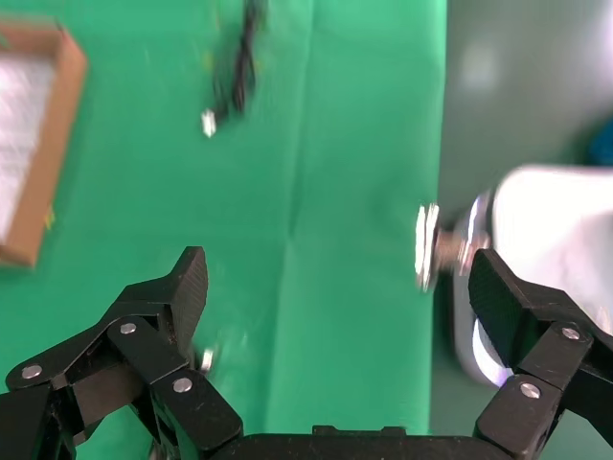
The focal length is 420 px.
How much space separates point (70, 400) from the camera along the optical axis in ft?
0.311

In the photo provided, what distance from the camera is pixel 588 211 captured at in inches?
16.74

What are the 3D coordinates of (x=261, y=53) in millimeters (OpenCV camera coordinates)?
(-51, -204, 483)

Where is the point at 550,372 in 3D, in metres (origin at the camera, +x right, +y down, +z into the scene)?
(0.054, 0.031, 0.089)

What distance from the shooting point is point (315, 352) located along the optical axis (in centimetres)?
40.2

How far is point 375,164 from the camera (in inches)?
17.29

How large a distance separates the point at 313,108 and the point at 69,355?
40.2 centimetres

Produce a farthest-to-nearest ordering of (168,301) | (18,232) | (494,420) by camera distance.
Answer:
(18,232) → (168,301) → (494,420)

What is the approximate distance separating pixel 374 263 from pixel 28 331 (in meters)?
0.341

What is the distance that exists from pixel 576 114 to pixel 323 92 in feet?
1.053

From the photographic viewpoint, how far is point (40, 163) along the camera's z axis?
1.360ft

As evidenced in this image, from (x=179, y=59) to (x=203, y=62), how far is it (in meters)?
0.029

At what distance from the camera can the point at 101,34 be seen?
497 millimetres

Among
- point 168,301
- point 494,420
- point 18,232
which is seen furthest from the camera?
point 18,232

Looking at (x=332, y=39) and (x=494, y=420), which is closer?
(x=494, y=420)

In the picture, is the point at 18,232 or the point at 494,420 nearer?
the point at 494,420

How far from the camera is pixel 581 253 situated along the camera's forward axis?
41.1 centimetres

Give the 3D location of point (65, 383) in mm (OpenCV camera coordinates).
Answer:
(-54, 34, 93)

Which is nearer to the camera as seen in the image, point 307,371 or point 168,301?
point 168,301

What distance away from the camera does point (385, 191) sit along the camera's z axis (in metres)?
0.430

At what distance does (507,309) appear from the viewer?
0.417 ft

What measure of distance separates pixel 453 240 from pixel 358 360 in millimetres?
161

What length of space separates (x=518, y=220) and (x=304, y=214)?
0.220m
